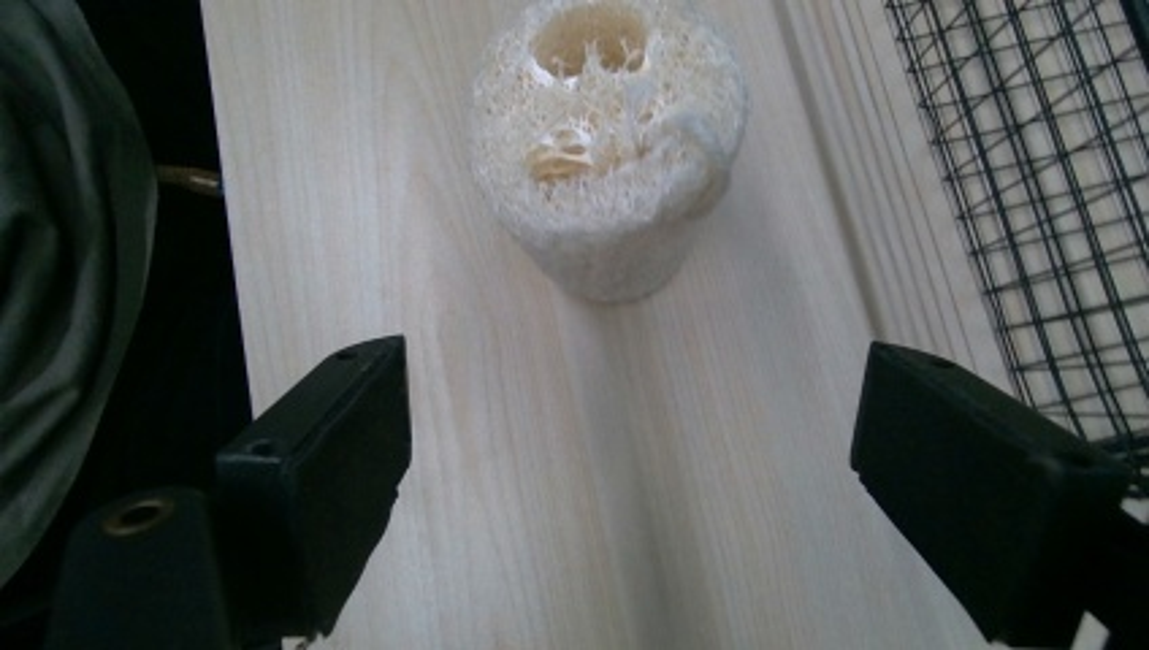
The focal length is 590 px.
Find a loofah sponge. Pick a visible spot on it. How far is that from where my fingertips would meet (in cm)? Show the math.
Where the fingertips would meet: pixel (619, 370), depth ~ 11.2 cm
Loofah sponge: pixel (608, 115), depth ~ 11.8 cm
Forward = object depth - fingertip depth = 11.8 - 11.2 = 0.6 cm
Right of the fingertips ~ -0.2 cm
Down from the fingertips ~ -5.1 cm
Total distance = sqrt(forward**2 + right**2 + down**2) = sqrt(0.6**2 + (-0.2)**2 + (-5.1)**2) = 5.1 cm
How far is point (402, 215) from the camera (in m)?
0.205
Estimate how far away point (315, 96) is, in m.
0.214
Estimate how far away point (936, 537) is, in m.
0.079
